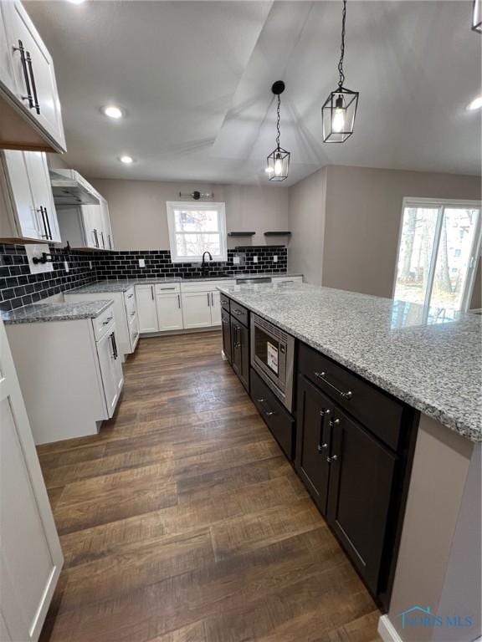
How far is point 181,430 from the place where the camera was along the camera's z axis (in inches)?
77.0

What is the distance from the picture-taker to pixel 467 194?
4391 mm

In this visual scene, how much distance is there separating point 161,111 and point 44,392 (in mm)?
2518

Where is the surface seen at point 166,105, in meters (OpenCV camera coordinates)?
(-0.65, -1.86, 2.19)

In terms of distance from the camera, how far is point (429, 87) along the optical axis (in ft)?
8.31

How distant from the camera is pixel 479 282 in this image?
15.6ft

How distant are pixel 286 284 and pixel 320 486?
6.88 feet

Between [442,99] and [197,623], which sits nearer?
[197,623]

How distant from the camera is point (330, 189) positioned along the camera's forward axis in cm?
370

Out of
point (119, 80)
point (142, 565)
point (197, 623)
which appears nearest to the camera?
point (197, 623)

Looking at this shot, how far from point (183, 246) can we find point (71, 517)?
4.00 meters

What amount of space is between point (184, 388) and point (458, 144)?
4.69m

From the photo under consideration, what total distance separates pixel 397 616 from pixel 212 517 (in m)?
0.82

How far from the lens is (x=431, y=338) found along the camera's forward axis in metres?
1.08

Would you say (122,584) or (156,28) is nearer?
(122,584)

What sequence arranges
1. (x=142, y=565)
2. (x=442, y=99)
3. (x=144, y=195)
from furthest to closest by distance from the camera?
1. (x=144, y=195)
2. (x=442, y=99)
3. (x=142, y=565)

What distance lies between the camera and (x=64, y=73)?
1.77 meters

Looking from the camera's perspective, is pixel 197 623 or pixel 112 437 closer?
pixel 197 623

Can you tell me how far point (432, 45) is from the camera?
217 cm

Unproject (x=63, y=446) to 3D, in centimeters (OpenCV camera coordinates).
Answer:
(-128, 91, 183)

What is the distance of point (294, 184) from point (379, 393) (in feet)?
15.2

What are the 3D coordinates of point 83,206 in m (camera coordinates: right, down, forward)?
(-1.80, -1.31, 2.90)

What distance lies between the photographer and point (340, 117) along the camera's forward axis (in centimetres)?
148
